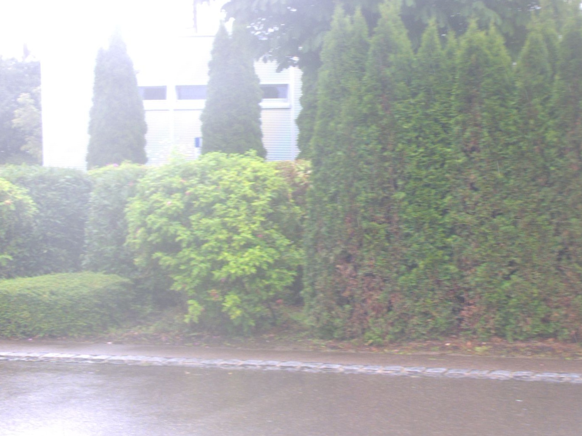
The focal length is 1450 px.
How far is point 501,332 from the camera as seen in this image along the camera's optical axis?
12.5 meters

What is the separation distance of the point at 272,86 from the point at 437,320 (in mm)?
13996

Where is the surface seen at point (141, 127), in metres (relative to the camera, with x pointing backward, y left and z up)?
(-25.82, 2.65, 1.60)

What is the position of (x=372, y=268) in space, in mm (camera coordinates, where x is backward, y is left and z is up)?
(-12921, -723, -445)

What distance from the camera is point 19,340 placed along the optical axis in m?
14.2

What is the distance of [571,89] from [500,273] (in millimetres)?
1671

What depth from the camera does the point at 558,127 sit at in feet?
40.1

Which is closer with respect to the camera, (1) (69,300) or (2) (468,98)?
(2) (468,98)

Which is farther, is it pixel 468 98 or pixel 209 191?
pixel 209 191

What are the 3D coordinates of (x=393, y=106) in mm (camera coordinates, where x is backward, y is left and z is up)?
(-12766, -902, 979)

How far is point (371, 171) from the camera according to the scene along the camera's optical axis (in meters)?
12.8

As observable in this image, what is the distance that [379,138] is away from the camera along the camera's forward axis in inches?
502

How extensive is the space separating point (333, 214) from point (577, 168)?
7.33ft

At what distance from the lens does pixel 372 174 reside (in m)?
12.8

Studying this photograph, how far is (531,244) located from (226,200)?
2.89 m

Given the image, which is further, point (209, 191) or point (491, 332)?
point (209, 191)

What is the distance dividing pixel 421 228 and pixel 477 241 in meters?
0.51

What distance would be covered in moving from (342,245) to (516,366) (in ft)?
6.24

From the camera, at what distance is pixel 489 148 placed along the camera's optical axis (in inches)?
491

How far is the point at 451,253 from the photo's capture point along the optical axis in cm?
1263

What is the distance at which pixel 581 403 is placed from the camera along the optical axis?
12.2 m
